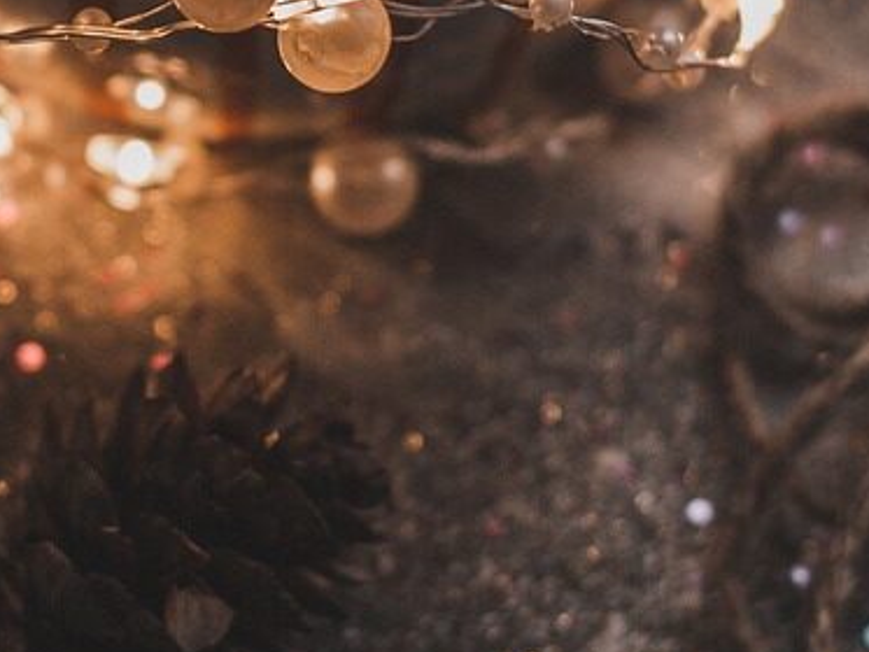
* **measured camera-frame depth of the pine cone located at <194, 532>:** 26 centimetres.
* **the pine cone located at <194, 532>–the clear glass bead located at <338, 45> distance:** 4 centimetres.
